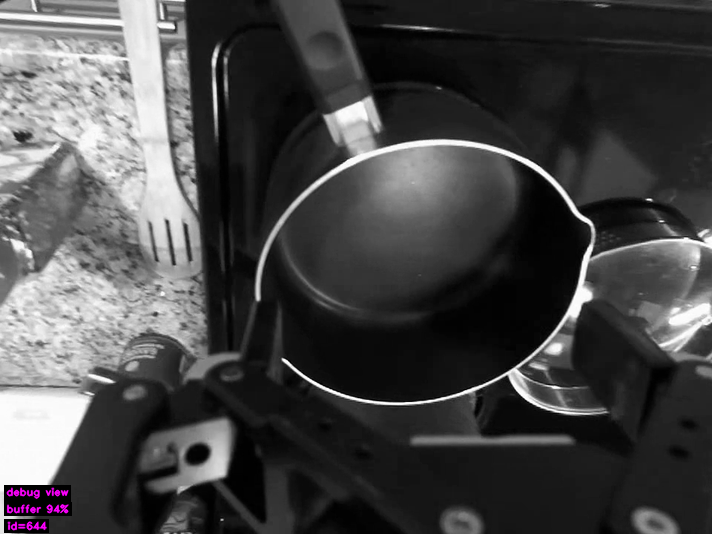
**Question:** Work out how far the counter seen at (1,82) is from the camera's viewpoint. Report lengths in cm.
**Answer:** 38.4 centimeters

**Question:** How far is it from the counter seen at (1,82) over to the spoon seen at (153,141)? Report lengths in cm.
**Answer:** 11.2 centimeters

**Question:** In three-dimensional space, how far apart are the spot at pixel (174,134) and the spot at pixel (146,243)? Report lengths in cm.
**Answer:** 10.6 centimeters

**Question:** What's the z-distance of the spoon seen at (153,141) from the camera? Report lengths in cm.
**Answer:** 41.6 centimeters

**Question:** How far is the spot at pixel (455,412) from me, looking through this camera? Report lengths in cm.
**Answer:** 46.6 centimeters

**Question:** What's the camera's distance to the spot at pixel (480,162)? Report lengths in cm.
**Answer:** 39.5 centimeters

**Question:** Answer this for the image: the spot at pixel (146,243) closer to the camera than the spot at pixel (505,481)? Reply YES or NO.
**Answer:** NO

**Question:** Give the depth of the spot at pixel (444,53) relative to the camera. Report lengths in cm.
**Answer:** 35.7 centimeters

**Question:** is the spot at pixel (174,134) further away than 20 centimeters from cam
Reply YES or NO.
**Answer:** YES

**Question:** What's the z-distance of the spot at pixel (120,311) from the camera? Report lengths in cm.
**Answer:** 52.1 centimeters

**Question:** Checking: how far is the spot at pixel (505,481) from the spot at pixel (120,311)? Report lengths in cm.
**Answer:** 50.2 centimeters

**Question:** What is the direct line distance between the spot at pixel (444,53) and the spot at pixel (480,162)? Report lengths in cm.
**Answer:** 8.1 centimeters

